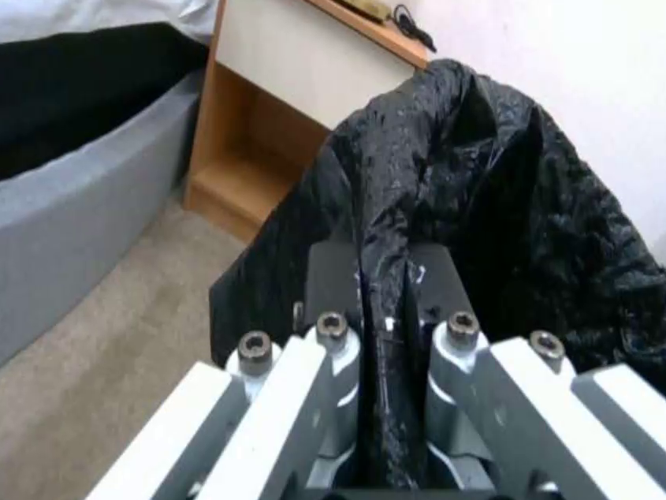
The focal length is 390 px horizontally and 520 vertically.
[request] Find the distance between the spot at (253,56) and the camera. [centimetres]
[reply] The camera is 72.7 centimetres from the spot at (253,56).
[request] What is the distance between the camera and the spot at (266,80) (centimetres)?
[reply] The camera is 73.7 centimetres from the spot at (266,80).
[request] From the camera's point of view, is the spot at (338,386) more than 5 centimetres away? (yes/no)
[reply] yes
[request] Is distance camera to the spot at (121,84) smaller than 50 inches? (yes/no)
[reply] yes
